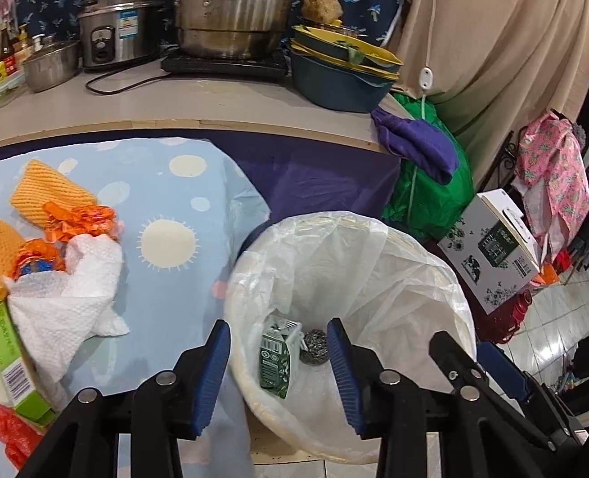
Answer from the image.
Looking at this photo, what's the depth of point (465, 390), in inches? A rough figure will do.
Roughly 3 in.
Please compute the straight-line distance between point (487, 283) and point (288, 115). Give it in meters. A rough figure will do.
They're about 0.67 m apart.
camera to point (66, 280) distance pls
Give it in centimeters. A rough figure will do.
About 17 cm from the camera.
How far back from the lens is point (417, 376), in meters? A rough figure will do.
I'd say 0.28 m.
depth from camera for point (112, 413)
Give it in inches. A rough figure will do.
Somewhere near 2 in.
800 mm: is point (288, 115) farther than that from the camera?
No.
